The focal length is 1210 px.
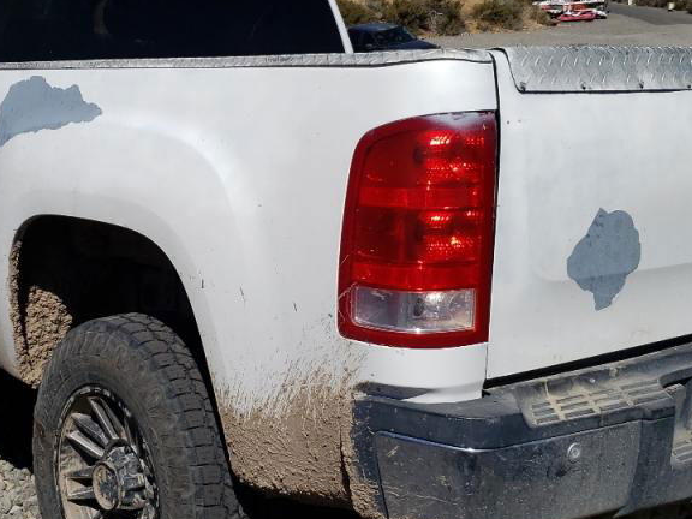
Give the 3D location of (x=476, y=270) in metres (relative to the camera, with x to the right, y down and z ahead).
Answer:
(0.26, 0.02, 2.48)

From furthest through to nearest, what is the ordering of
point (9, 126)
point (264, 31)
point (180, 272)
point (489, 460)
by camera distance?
1. point (264, 31)
2. point (9, 126)
3. point (180, 272)
4. point (489, 460)

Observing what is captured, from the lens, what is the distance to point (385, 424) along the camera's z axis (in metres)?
2.46

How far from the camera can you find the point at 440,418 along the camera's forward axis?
2411 millimetres

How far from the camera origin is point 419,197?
2435mm

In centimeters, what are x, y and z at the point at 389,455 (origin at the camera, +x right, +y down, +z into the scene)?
(9, 40, 247)

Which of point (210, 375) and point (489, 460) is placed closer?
point (489, 460)

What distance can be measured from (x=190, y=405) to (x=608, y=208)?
1.08 meters

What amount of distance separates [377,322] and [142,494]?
1010mm

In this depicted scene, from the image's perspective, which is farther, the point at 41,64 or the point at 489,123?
the point at 41,64

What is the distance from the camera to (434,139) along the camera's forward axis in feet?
7.93

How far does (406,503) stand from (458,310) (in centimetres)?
41

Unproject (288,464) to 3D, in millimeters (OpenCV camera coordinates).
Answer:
(-127, 454, 2686)

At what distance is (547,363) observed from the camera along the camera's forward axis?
264cm

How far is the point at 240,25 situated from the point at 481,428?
2613 mm

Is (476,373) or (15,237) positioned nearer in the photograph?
(476,373)

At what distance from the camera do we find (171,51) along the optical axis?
4.37 m

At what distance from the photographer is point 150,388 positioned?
2949mm

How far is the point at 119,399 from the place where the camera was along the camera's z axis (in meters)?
3.08

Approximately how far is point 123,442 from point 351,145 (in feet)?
3.83

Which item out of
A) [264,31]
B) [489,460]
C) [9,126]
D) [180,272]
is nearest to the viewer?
[489,460]

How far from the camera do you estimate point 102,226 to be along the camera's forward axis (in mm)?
3272

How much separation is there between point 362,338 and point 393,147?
1.30 feet
